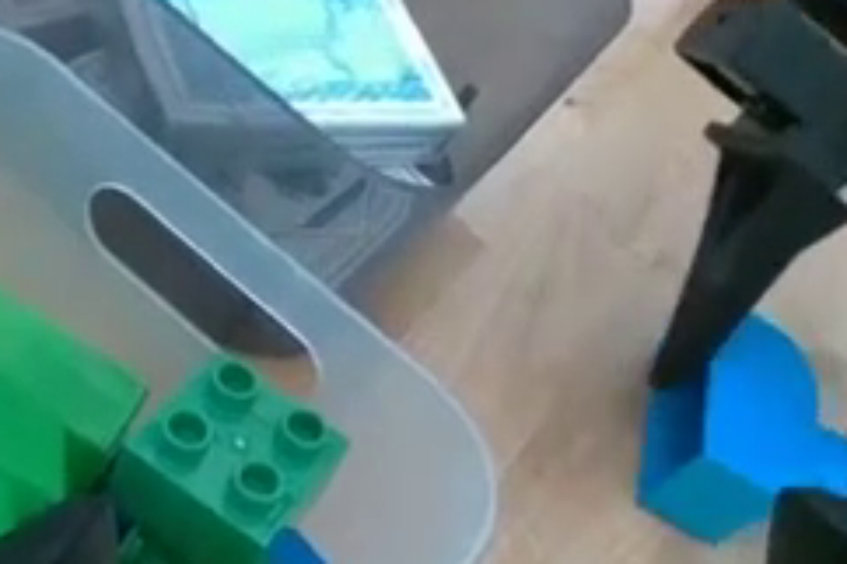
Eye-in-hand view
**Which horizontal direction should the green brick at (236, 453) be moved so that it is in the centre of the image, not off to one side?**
right

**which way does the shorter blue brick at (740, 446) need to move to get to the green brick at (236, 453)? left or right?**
left

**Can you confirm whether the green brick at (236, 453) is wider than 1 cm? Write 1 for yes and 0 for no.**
1

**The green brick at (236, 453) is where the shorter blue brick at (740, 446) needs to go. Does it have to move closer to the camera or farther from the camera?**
closer

